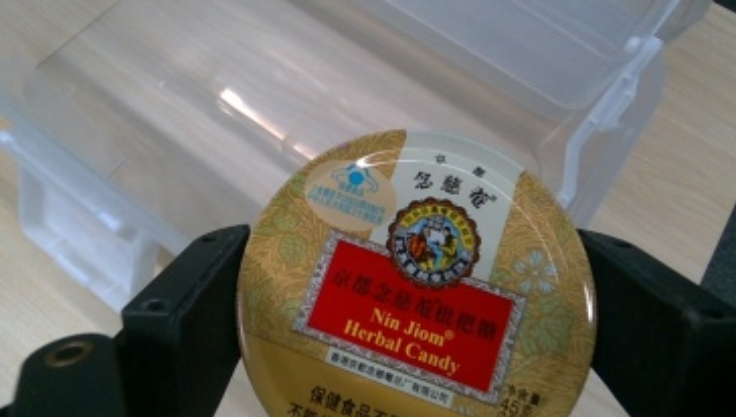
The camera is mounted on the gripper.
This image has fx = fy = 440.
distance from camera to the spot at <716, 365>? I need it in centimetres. 6 centimetres
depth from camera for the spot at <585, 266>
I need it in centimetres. 7 centimetres
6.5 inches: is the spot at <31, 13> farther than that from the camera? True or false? true
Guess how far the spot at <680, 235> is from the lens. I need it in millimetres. 269 millimetres
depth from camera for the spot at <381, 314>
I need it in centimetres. 7 centimetres
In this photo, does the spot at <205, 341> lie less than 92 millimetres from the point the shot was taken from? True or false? true
